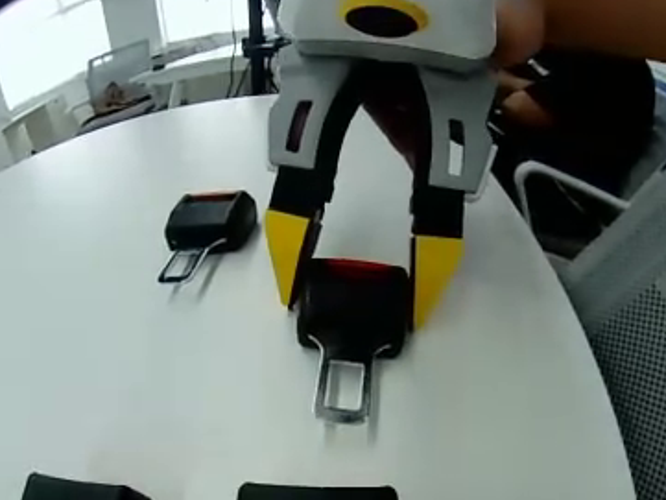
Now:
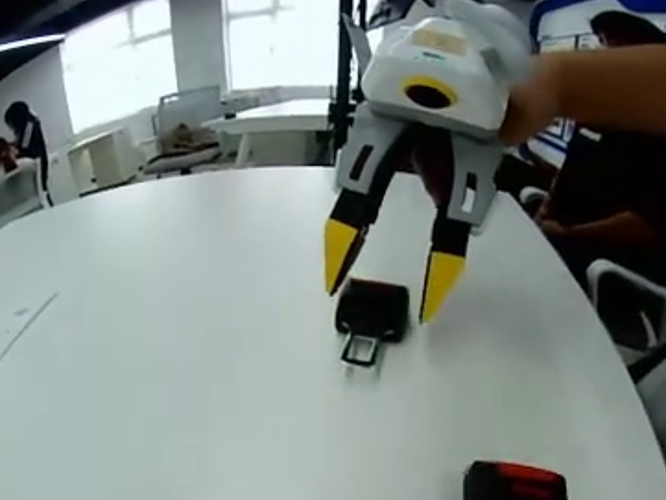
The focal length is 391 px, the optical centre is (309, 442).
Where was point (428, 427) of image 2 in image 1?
[254, 335]
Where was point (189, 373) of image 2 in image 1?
[35, 324]
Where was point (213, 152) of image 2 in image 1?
[146, 105]
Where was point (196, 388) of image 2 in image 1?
[38, 337]
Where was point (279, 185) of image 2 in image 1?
[173, 123]
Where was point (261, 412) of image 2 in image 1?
[85, 349]
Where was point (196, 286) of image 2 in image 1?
[62, 238]
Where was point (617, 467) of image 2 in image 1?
[522, 367]
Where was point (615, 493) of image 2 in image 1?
[517, 399]
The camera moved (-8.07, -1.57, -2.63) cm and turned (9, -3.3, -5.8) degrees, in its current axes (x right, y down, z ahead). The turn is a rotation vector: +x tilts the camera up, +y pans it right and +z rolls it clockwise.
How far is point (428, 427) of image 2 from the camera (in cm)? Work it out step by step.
Match in image 1: (254, 335)
Lens distortion: small
Corrected for the turn = (254, 335) rotated by (-9, 3.3, 5.8) degrees = (286, 395)
Parallax in x = 286 - 428 = -142 px
Pixels from centre = 286 - 309 = -23 px
Depth = (focal length · move right - pixels from centre · move ahead) / parallax = (391 · (-8.07) - (-23) · (-2.63)) / (-142) = (-3155.37 - 60.49) / (-142) = -3215.86 / (-142) = 22.6 cm
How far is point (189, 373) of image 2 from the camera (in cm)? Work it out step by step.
Match in image 1: (35, 324)
Lens distortion: too large to triangulate
Estimated depth ≈ 25.0 cm
